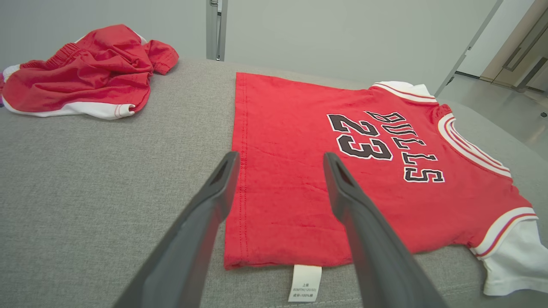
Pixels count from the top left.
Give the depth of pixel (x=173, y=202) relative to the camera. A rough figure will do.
Pixel (x=173, y=202) has a depth from the camera of 19 cm.

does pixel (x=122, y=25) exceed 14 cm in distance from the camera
yes

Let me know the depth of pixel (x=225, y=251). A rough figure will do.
From the lens, pixel (x=225, y=251) is about 16 cm away.

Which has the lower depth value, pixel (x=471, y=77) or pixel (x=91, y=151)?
Comparing how far pixel (x=471, y=77) and pixel (x=91, y=151) are from the camera, the nearer is pixel (x=91, y=151).

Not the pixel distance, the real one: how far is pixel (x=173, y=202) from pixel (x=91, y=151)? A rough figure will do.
The 3D distance between pixel (x=173, y=202) and pixel (x=91, y=151) comes to 11 cm.

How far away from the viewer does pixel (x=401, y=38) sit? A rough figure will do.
The camera sees pixel (x=401, y=38) at a depth of 74 cm.

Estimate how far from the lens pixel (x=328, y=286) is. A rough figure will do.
The camera is separated from pixel (x=328, y=286) by 19 cm.

